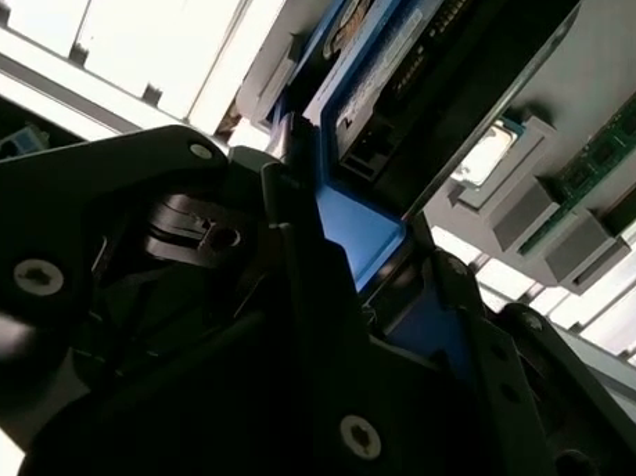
Which is closer to where the photo was taken from, pixel (x=367, y=86) or pixel (x=549, y=179)? Tell me briefly.
Answer:
Of pixel (x=367, y=86) and pixel (x=549, y=179), nearest the camera position is pixel (x=367, y=86).
Give the depth of pixel (x=516, y=49) relative to the camera. Tell me briefly.
Answer:
The camera is separated from pixel (x=516, y=49) by 113 mm.
I need the depth offset of pixel (x=417, y=179) relative to pixel (x=387, y=390), please. Tell me briefly.
Answer:
The distance from the camera to pixel (x=417, y=179) exceeds that to pixel (x=387, y=390) by 53 mm.
I'd like the distance from the camera to pixel (x=169, y=354). Tell me briefly.
Answer:
The range from the camera to pixel (x=169, y=354) is 73 mm.
